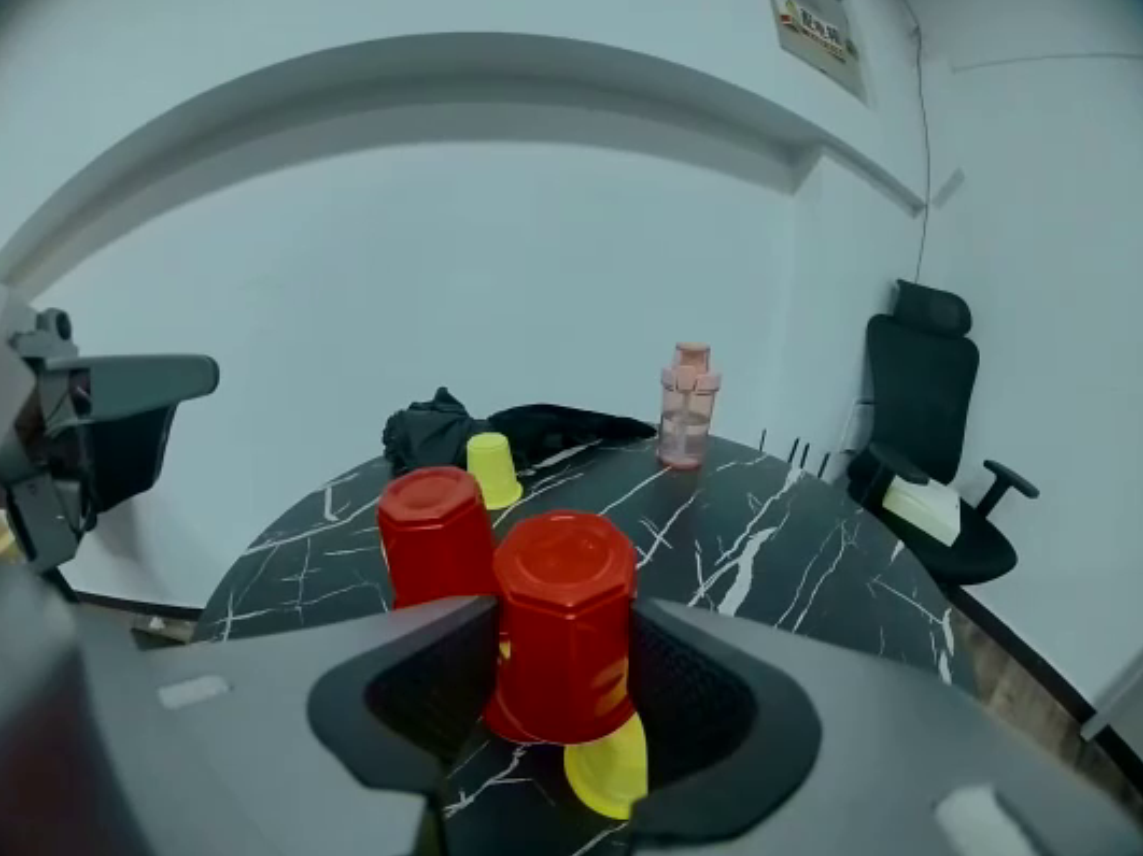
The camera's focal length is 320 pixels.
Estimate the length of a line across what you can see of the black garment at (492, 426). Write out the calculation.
Real span ≈ 43.8 cm
Edge pixels: (383, 433), (639, 419)
Apparent span = sqrt((639 - 383)^2 + (433 - 419)^2) = 256 px
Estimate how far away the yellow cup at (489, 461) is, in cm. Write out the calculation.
Real span ≈ 8.9 cm
Edge pixels: (482, 435), (502, 505)
Apparent span = sqrt((502 - 482)^2 + (505 - 435)^2) = 73 px
Distance from the camera = focal length * real span / apparent span = 320 * 8.9 / 73 = 39.0 cm
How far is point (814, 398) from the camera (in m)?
0.904
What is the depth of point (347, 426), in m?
0.689
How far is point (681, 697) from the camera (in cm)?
7.3
